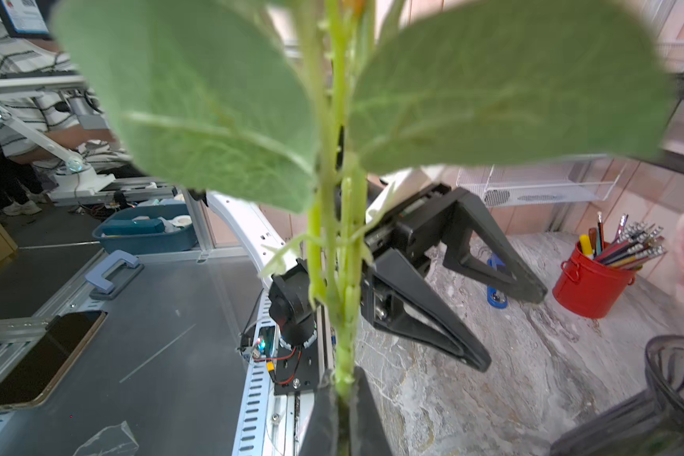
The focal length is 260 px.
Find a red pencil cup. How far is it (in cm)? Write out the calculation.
Location: (590, 284)
Opposite edges: (576, 313), (601, 264)
Apparent size = sqrt((601 - 576)^2 + (313 - 264)^2) = 55 px
Real size: about 10.8 cm
Depth = focal length * real size / apparent size = 260 * 10.8 / 55 = 51.1 cm
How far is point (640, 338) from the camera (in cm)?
48.8
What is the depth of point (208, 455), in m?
0.351
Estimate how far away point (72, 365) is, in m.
0.451
